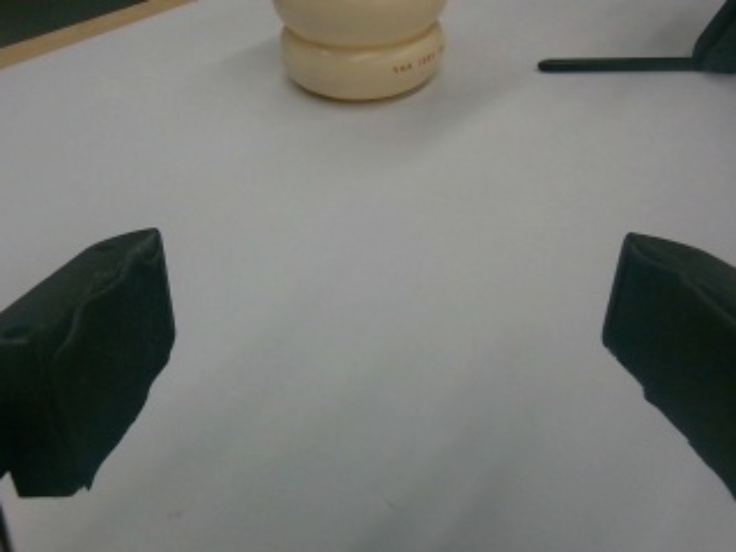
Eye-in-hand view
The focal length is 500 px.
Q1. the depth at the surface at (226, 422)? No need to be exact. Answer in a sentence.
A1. The surface at (226, 422) is at a depth of 0.16 meters.

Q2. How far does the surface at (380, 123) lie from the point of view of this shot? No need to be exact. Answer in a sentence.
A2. The camera is separated from the surface at (380, 123) by 0.29 meters.

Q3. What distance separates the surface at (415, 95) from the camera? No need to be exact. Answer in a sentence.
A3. The camera is separated from the surface at (415, 95) by 0.31 meters.

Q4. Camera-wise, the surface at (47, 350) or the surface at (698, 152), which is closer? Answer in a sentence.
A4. Of the surface at (47, 350) and the surface at (698, 152), nearest the camera position is the surface at (47, 350).

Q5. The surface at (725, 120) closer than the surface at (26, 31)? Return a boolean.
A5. true

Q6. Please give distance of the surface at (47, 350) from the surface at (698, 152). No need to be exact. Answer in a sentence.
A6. The surface at (47, 350) and the surface at (698, 152) sit about 0.30 meters from each other.

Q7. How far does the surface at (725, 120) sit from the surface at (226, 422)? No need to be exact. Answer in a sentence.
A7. A straight line from the surface at (226, 422) to the surface at (725, 120) would be 0.31 meters long.

